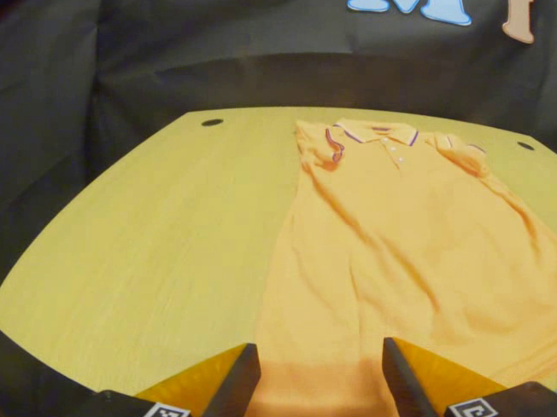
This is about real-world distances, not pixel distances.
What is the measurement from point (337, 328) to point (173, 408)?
15.7 cm

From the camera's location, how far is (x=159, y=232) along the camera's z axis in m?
0.315

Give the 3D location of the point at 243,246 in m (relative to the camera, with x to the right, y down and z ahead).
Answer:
(-0.037, 0.045, 0.284)

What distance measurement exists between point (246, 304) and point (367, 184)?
25.0cm

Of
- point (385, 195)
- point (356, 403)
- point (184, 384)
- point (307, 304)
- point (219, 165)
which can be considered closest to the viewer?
point (184, 384)

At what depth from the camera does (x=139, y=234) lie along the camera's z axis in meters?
0.315

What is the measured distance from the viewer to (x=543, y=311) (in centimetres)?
15.4

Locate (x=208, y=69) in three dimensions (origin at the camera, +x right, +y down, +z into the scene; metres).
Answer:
(-0.230, -0.487, 0.728)

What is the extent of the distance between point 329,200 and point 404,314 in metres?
0.186

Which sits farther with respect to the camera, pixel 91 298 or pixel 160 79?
pixel 160 79

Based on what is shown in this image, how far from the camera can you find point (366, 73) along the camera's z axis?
66.1cm

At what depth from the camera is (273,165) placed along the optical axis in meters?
0.434

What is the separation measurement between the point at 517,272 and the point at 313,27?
78.7cm

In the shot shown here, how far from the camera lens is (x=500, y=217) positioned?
0.279 m

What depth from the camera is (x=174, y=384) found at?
9.1cm

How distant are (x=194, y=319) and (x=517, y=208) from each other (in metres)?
0.442

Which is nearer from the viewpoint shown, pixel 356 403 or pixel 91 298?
pixel 356 403

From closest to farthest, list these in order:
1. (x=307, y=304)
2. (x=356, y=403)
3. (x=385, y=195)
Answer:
(x=356, y=403) → (x=307, y=304) → (x=385, y=195)

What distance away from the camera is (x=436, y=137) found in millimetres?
493

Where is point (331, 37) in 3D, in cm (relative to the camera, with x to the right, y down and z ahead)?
(12.5, -54.8, 61.2)

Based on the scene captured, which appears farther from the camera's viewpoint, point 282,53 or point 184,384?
point 282,53

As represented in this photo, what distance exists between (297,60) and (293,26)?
125 mm

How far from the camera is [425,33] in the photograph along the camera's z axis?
1.740 ft
